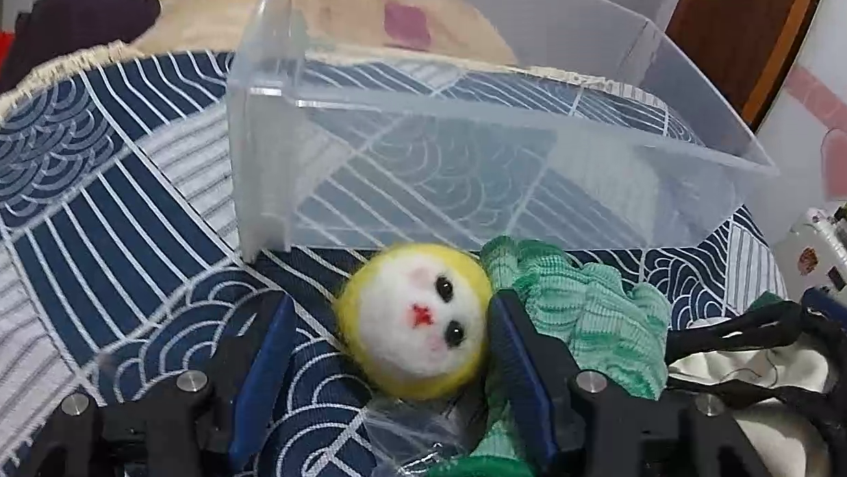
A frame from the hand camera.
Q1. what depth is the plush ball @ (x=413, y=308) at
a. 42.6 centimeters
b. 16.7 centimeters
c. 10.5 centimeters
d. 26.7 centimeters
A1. c. 10.5 centimeters

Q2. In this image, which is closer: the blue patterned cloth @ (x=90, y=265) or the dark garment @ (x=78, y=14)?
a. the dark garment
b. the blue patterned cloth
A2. b. the blue patterned cloth

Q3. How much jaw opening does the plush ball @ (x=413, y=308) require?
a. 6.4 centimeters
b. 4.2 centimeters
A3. b. 4.2 centimeters

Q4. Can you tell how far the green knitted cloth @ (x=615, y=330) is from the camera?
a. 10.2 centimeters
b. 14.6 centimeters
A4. a. 10.2 centimeters

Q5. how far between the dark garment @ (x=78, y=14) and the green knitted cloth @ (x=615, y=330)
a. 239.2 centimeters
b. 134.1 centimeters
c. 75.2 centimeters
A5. c. 75.2 centimeters

